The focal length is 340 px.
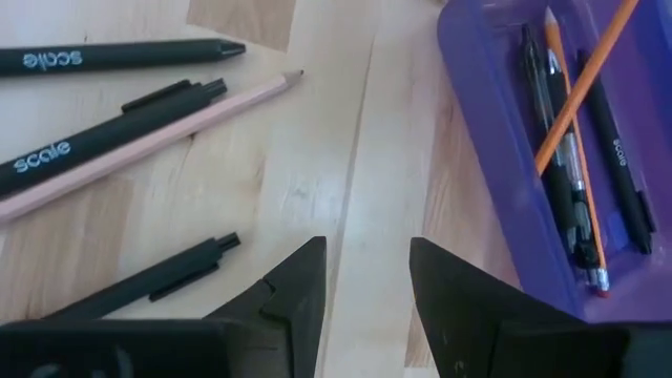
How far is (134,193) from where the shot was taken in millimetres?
142

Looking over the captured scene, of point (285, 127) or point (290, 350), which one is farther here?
point (285, 127)

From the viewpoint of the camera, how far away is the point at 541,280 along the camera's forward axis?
18.2 centimetres

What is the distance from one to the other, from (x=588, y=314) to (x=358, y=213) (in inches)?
6.30

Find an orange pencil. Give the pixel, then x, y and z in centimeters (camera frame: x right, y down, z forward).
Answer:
(587, 187), at (15.7, -0.3, 21.1)

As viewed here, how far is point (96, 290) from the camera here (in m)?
0.14

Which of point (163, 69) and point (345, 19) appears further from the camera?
point (345, 19)

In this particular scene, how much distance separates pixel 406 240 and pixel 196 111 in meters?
0.12

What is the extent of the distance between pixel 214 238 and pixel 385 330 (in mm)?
97

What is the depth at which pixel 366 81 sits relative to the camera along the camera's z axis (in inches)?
7.07

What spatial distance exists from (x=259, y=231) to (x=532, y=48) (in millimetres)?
198

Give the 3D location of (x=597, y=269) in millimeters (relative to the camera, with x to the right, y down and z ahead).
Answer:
(164, 49, 211)

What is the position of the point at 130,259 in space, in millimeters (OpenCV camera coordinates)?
(-86, 28, 140)

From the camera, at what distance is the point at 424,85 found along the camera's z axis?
0.19m

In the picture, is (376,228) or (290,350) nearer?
(290,350)

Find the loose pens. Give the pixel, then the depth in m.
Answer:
[105, 147], 0.135 m

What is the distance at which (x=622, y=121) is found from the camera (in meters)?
0.23

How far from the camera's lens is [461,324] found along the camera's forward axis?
7.2 cm

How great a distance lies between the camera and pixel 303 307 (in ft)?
0.23
